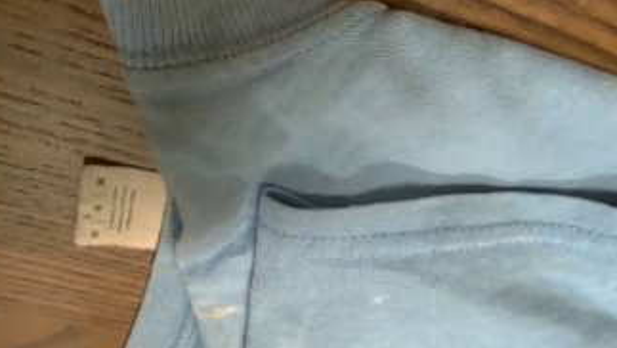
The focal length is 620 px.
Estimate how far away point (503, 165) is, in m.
0.166
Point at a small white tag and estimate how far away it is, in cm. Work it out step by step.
Location: (121, 207)
Edge pixels: (77, 201), (162, 208)
Apparent size = √((162 - 77)² + (208 - 201)²) = 85 px
True size ≈ 2.3 cm
Distance from the camera = focal length × true size / apparent size = 620 × 2.3 / 85 = 16.8 cm
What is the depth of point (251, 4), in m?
0.133
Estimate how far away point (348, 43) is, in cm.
13.8
